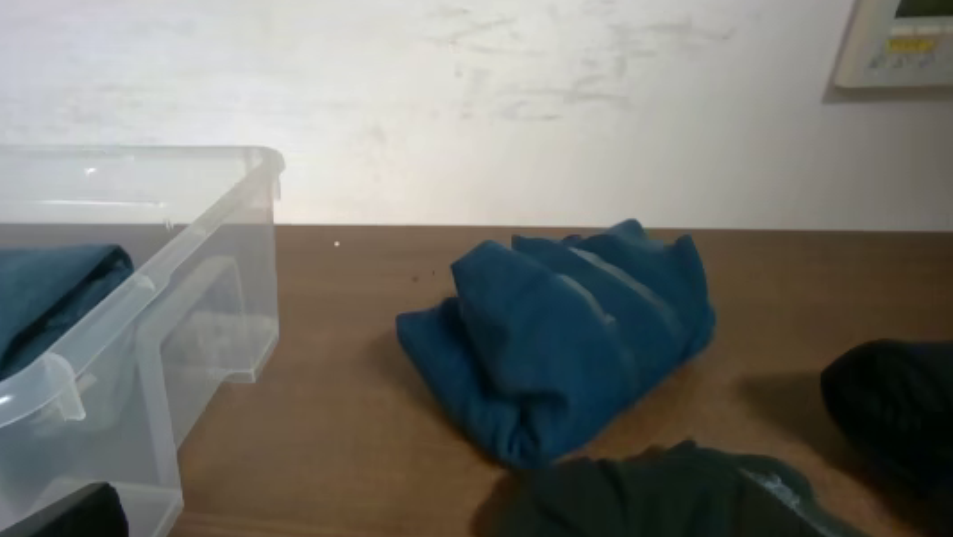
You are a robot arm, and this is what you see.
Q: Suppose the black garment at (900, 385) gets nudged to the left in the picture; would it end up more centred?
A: yes
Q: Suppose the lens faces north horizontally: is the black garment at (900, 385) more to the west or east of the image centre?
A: east
